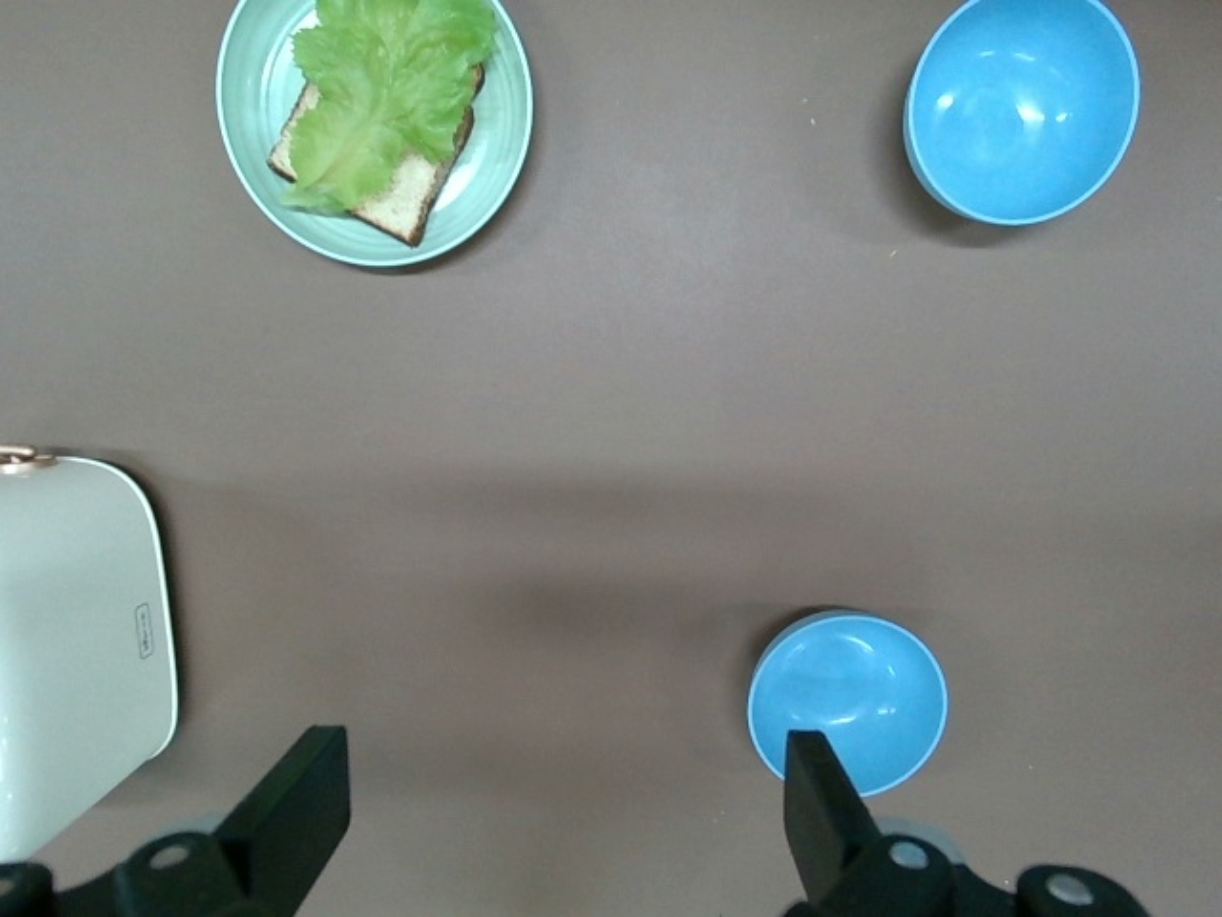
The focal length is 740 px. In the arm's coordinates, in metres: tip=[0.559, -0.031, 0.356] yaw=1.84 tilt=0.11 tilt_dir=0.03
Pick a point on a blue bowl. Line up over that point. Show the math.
Blue bowl: at (842, 673)
Where the gripper would land: (616, 452)
Gap right in the image: about 0.163 m
Gap up in the image: about -0.164 m
Image right, in the arm's axes = (cos(yaw), sin(yaw)) = (cos(1.84), sin(1.84)) = (-0.266, 0.964)
Image up, in the arm's axes = (-sin(yaw), cos(yaw)) = (-0.964, -0.266)
Move = gap right * image right + gap up * image up = 0.163 * (-0.266, 0.964) + (-0.164) * (-0.964, -0.266) = (0.115, 0.201) m
New position = tip + move = (0.559, -0.031) + (0.115, 0.201) = (0.674, 0.170) m
Length of the move = sqrt(0.115^2 + 0.201^2) = 0.232 m
Lined up to begin with (within 0.02 m)? 0.232 >= 0.02, so no
